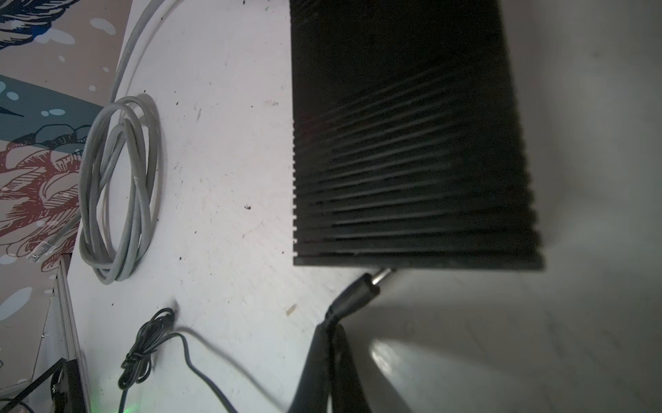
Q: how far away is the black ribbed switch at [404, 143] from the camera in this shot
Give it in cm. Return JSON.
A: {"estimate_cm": 7.7}
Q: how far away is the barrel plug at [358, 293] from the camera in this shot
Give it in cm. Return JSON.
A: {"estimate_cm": 8.8}
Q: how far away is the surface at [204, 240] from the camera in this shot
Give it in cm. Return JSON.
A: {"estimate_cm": 16.2}
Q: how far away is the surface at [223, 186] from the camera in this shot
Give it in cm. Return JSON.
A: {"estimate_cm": 15.4}
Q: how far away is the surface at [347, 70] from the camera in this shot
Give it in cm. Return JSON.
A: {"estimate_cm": 9.2}
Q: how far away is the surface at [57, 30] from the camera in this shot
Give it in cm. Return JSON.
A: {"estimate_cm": 32.8}
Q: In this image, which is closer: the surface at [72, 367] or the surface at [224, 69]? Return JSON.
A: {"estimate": "surface at [224, 69]"}
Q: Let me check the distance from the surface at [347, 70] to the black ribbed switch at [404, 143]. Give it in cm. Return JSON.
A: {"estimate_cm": 3.8}
